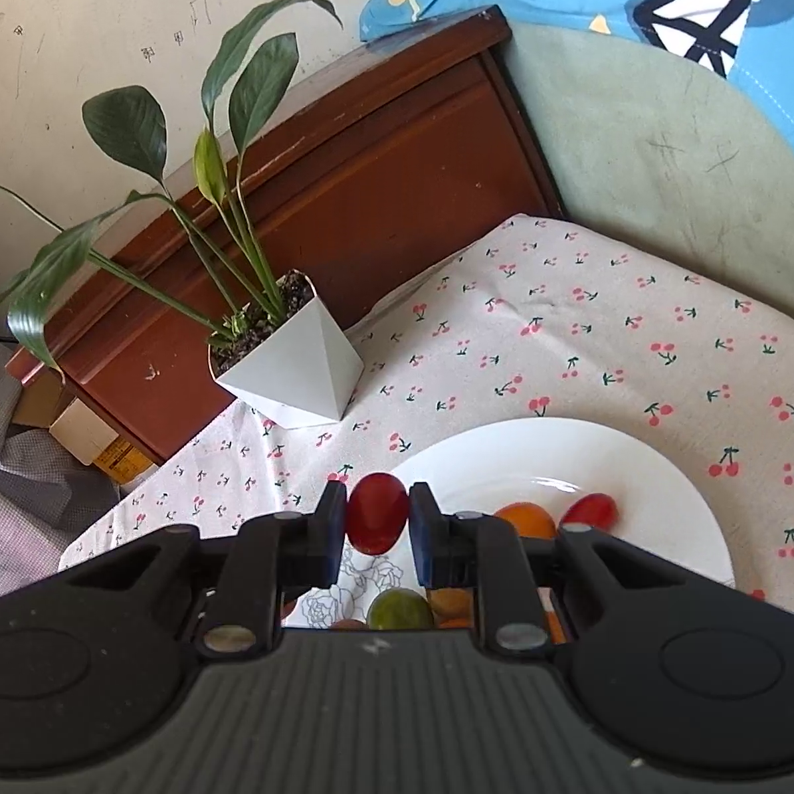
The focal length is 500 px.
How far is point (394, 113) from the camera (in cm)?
34.1
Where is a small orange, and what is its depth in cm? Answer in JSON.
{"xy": [531, 519], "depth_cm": 18.8}
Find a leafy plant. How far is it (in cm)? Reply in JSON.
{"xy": [124, 120], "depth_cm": 29.5}
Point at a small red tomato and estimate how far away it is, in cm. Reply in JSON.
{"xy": [379, 504], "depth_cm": 12.8}
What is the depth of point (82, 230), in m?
0.19
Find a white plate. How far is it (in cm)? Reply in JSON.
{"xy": [549, 462], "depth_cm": 22.2}
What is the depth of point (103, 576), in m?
0.07
